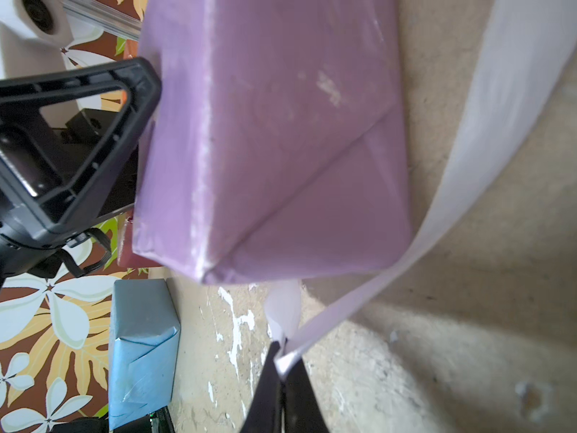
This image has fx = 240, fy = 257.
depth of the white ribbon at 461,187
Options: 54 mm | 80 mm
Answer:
80 mm
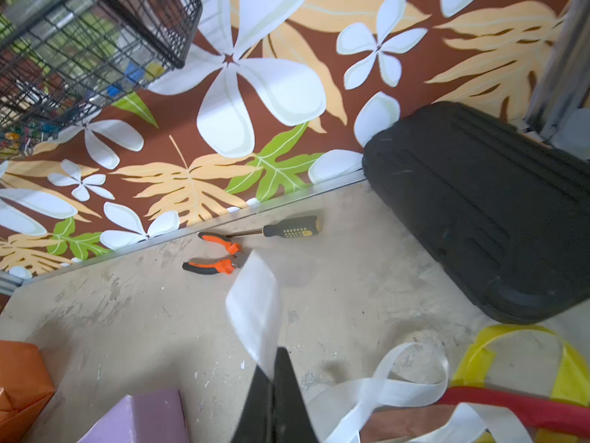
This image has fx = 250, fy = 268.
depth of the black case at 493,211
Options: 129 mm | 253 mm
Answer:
253 mm
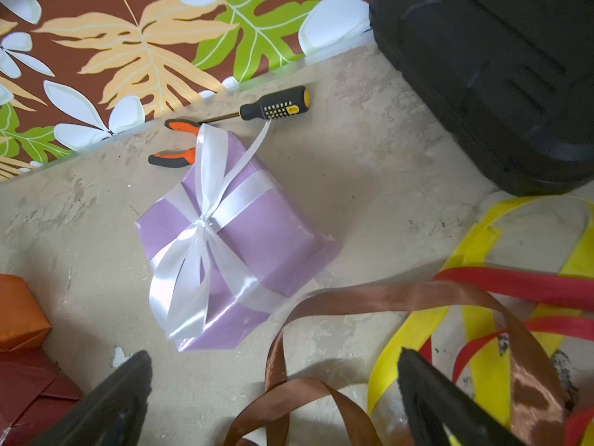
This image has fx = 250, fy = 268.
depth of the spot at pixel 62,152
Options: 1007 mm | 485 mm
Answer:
485 mm
